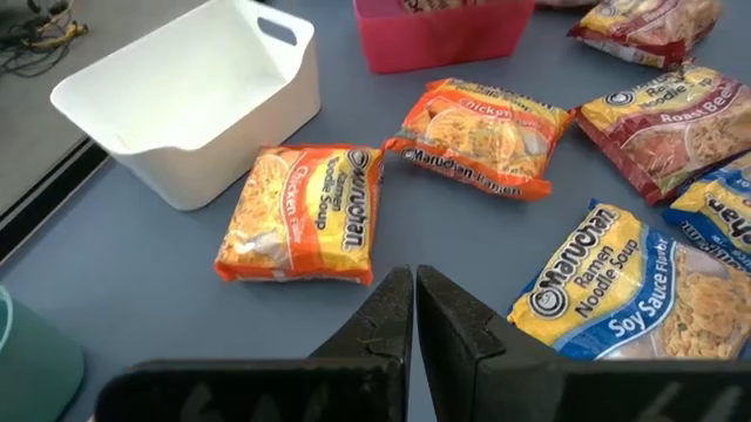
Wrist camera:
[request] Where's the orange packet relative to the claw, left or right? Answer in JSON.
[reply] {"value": "left"}
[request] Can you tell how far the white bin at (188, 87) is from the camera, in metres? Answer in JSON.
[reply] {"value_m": 0.383}
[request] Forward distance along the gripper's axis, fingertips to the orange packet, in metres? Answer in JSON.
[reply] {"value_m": 0.158}
